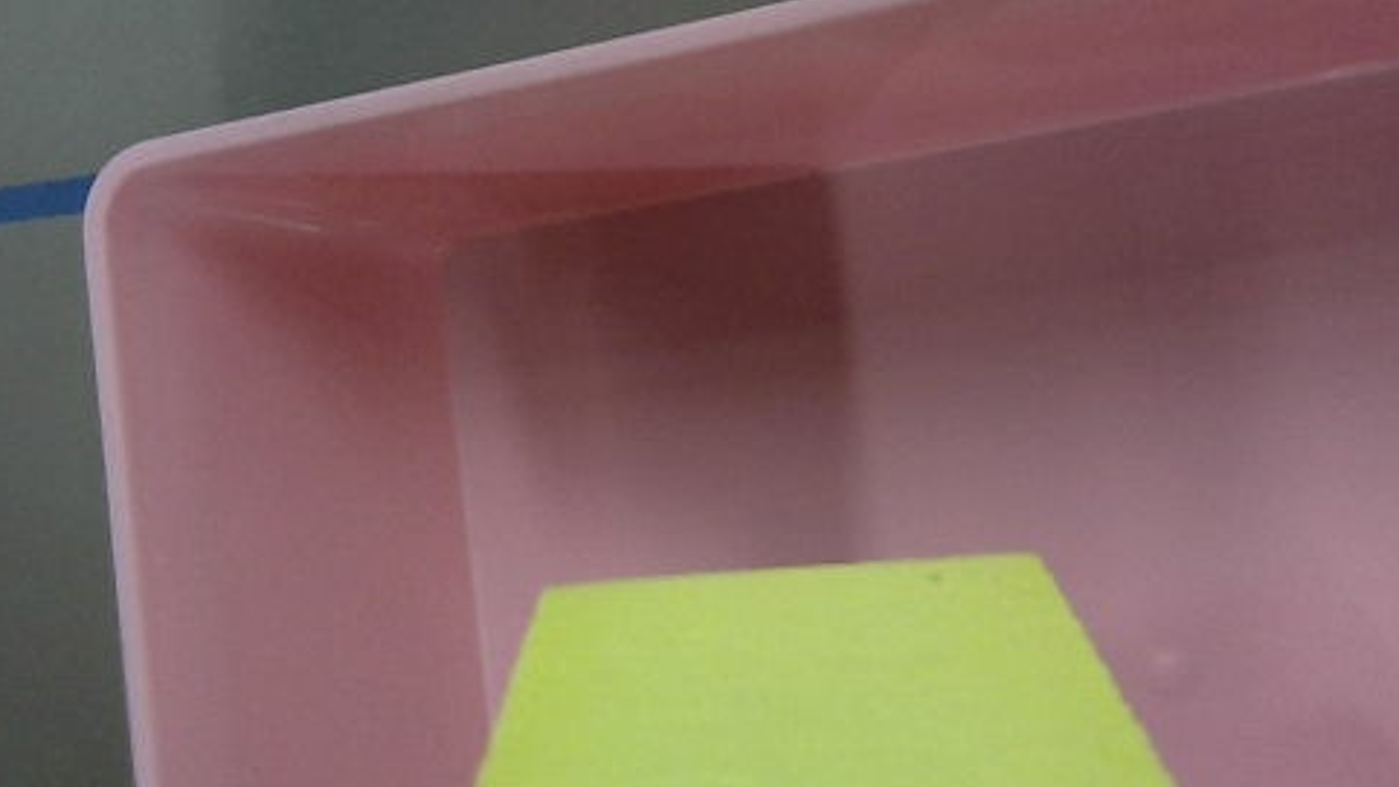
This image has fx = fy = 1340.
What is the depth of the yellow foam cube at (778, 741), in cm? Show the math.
Actual size ≈ 4.9 cm
Endpoints: (494, 741), (1150, 741)
Size in pixels = 1150 − 494 = 656 px
Distance = focal length × actual size / size in pixels = 1340 × 4.9 / 656 = 10.0 cm
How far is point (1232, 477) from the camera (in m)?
0.25
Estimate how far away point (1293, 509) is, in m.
0.25
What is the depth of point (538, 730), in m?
0.10
